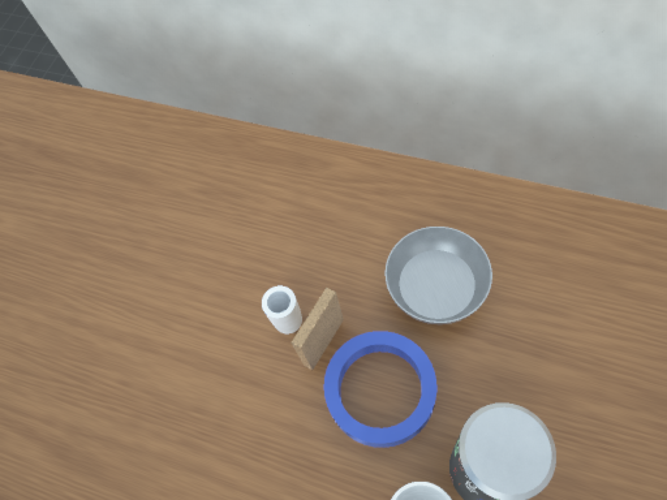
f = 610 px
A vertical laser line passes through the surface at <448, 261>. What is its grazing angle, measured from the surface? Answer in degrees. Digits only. 89
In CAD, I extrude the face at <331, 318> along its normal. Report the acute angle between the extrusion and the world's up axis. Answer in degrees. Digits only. 90
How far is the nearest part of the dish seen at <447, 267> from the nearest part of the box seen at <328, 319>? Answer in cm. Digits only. 4.9
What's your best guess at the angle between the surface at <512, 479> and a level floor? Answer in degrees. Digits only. 0
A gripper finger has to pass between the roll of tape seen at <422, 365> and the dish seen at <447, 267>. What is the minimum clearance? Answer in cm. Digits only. 1.9
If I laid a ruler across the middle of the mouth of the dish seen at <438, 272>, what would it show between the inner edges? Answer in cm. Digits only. 9.8
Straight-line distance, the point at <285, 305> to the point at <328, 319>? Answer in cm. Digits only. 6.3
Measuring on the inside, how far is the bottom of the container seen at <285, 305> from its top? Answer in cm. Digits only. 4.6
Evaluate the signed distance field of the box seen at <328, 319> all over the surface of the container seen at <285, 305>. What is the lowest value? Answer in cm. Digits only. 2.3
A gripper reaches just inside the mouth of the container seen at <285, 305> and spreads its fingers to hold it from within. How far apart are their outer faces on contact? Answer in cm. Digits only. 2.2
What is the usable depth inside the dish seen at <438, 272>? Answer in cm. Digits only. 2.6
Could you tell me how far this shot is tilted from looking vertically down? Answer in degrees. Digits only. 27
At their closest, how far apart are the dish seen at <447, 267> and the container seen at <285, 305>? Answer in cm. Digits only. 8.7
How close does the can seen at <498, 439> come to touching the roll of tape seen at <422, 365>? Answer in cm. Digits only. 3.1
